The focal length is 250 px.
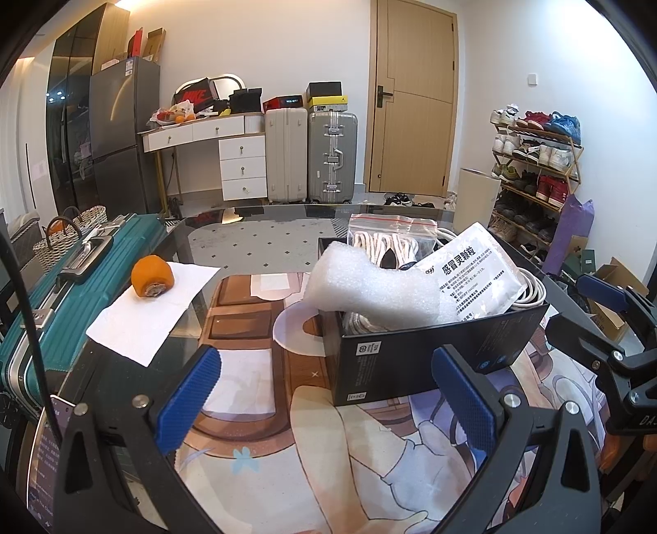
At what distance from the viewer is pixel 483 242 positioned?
175 mm

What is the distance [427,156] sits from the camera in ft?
7.115

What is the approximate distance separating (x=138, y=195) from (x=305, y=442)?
2.181m

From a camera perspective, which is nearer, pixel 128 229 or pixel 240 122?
pixel 128 229

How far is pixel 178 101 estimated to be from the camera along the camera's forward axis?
145.0 cm

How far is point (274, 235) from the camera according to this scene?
16.31 inches

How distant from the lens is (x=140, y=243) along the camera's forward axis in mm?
443

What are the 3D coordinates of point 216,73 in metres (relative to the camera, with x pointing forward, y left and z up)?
(1.510, 0.953, 1.722)

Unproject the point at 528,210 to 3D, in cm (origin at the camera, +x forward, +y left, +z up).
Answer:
(123.0, -132.3, 41.2)

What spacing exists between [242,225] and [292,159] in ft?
4.589

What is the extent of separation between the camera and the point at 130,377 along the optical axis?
0.518ft

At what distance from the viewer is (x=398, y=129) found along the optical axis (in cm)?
200.5

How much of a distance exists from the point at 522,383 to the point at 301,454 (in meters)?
0.199

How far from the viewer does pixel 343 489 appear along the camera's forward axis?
10.8 cm

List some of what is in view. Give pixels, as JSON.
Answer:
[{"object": "black box", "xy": [427, 357]}]

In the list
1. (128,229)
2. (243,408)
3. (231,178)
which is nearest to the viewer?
(243,408)

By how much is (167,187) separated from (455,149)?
9.242ft

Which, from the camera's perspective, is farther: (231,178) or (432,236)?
(231,178)
